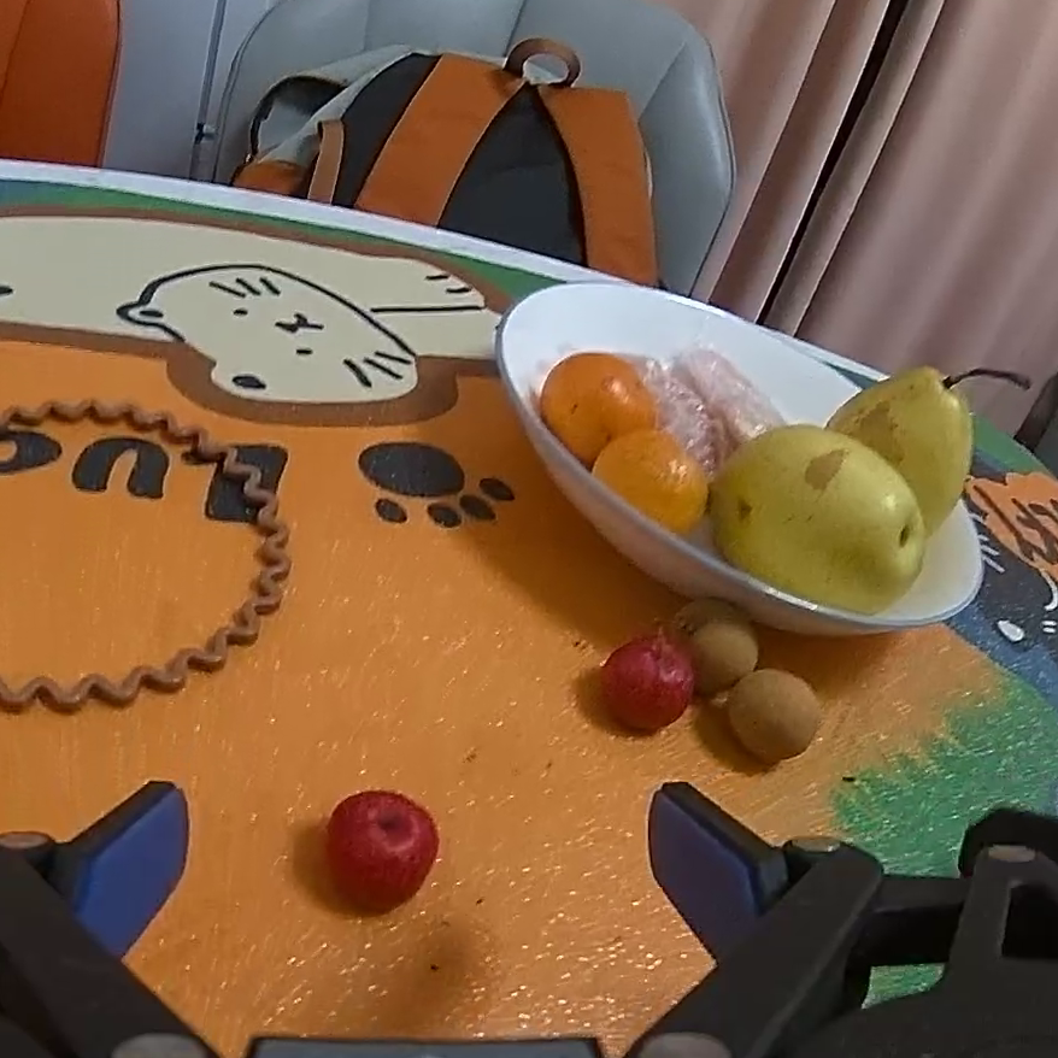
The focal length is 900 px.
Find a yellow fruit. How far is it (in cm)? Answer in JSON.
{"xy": [816, 516], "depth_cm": 25.3}
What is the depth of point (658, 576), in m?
0.272
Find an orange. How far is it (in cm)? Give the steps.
Pixel: (642, 468)
Edges: (613, 439), (703, 515)
Span in the image = sqrt((703 - 613)^2 + (515 - 439)^2) = 118 px
True span: about 3.8 cm
Distance = focal length * true span / span in the image = 900 * 3.8 / 118 = 29.0 cm
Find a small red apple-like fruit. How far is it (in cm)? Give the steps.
Pixel: (381, 842)
Edges: (325, 850), (436, 850)
Span in the image = 436 - 325 = 111 px
True span: about 2.4 cm
Distance = focal length * true span / span in the image = 900 * 2.4 / 111 = 19.5 cm
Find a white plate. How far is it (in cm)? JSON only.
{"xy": [562, 321], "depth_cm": 34.9}
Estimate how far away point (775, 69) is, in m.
1.291
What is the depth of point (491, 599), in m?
0.271
